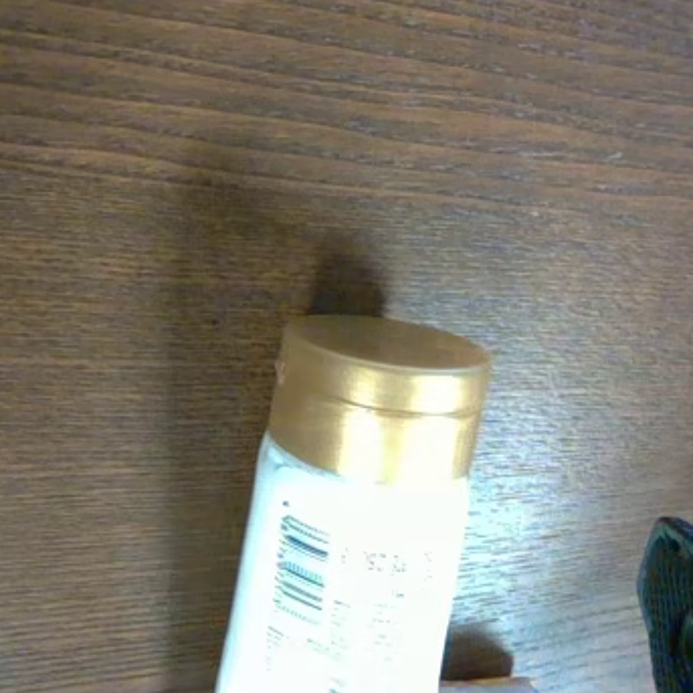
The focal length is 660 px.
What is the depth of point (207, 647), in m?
0.19
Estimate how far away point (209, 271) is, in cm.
16.4
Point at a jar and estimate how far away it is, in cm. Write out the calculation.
Pixel: (358, 518)
Edges: (253, 501), (462, 539)
Apparent size = sqrt((462 - 253)^2 + (539 - 501)^2) = 212 px
Real size ≈ 4.8 cm
Distance from the camera = focal length * real size / apparent size = 660 * 4.8 / 212 = 14.9 cm
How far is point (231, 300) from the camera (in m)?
0.17
